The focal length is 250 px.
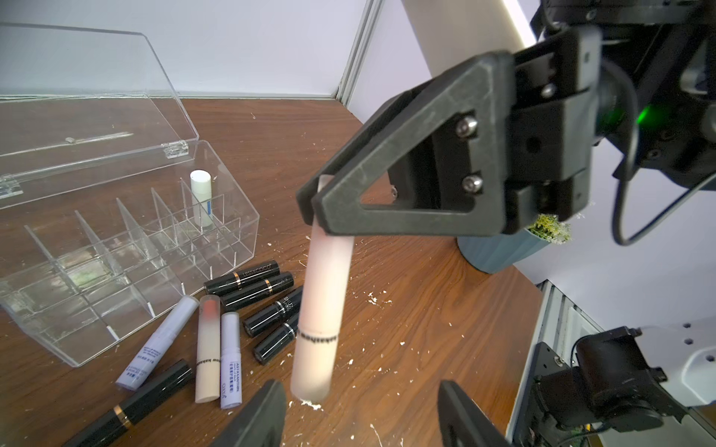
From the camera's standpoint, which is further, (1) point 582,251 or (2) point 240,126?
(1) point 582,251

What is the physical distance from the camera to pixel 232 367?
0.233 m

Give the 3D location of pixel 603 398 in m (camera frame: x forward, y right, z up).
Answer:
(0.287, 0.282, -0.167)

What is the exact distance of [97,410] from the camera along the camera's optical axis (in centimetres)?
19.5

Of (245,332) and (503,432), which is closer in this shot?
(245,332)

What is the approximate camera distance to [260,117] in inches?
20.21

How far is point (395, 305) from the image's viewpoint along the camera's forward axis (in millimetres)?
369

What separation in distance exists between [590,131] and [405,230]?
7.4 cm

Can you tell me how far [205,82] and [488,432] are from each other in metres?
0.650

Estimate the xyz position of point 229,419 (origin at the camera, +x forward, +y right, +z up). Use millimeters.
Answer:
(222, -114, -146)

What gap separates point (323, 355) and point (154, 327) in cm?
23.1

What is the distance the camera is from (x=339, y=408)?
10.28 inches

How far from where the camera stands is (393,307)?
36.6cm

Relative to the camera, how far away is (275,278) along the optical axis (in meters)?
0.298

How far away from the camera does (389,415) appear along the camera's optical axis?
0.277 metres

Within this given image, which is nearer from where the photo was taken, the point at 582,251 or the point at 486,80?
the point at 486,80

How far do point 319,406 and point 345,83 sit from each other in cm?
76.1
